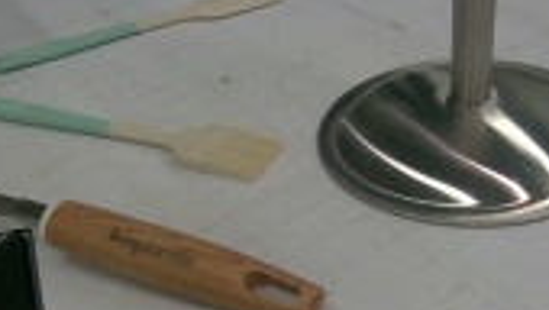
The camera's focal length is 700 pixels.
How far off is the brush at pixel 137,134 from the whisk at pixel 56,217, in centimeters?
9.6
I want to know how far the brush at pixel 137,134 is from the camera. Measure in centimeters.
37.5
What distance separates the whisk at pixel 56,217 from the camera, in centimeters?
28.7
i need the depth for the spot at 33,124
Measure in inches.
15.9
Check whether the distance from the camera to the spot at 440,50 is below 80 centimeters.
yes
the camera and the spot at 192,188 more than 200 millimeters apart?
yes
